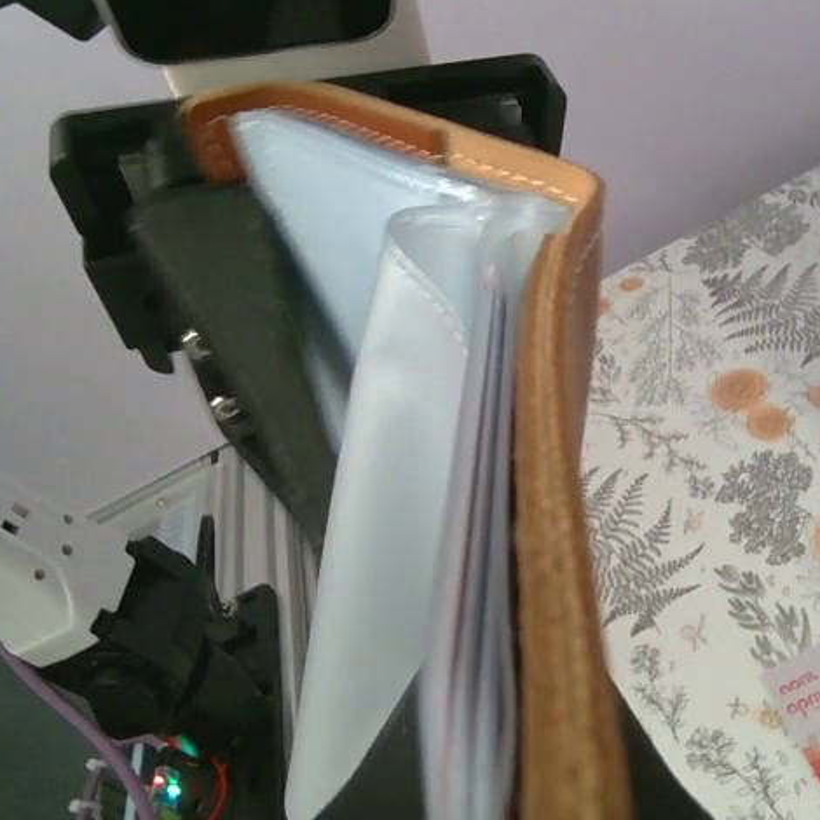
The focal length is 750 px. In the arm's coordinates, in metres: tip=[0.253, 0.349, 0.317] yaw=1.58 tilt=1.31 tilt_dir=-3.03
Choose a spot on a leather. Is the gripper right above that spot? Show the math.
Leather: at (468, 152)
Going straight down, the gripper lands: below the picture
Gap right in the picture ≈ 0.009 m
Gap up in the picture ≈ 0.058 m
Picture right, in the arm's axes = (cos(yaw), sin(yaw)) = (cos(1.58), sin(1.58)) = (-0.009, 1.000)
Picture up, in the arm's axes = (-sin(yaw), cos(yaw)) = (-1.000, -0.009)
Move = gap right * picture right + gap up * picture up = 0.009 * (-0.009, 1.000) + 0.058 * (-1.000, -0.009) = (-0.058, 0.008) m
Goal = tip + move = (0.253, 0.349) + (-0.058, 0.008) = (0.195, 0.357) m
Distance to move = sqrt((-0.058)^2 + 0.008^2) = 0.059 m
Lined up (within 0.02 m)? 0.059 >= 0.02, so no
